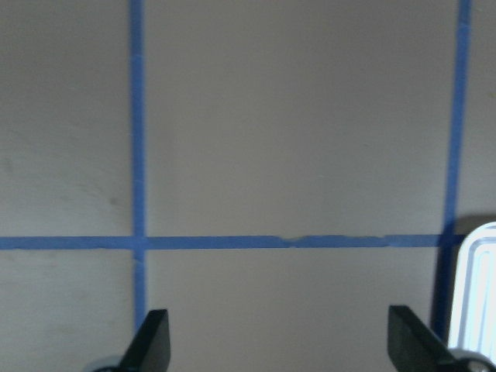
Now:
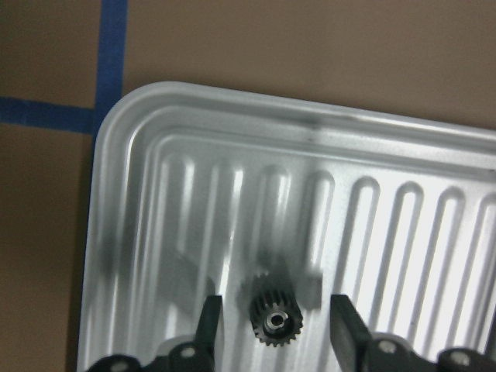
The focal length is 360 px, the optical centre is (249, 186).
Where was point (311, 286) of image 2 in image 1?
out of view
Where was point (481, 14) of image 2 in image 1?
out of view
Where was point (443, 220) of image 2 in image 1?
out of view
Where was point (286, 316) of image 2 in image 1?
out of view
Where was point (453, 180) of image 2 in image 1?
out of view
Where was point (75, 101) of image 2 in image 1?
[433, 231]
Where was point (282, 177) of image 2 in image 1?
out of view
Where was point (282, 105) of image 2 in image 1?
out of view
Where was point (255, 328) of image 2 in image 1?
out of view
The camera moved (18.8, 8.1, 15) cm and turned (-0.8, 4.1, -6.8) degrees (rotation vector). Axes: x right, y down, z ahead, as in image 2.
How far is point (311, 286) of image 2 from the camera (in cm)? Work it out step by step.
Match in image 1: out of view, so can't triangulate
Depth ≈ 16.3 cm
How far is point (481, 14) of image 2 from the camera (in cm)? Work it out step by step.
Match in image 1: out of view, so can't triangulate
Depth ≈ 15.3 cm
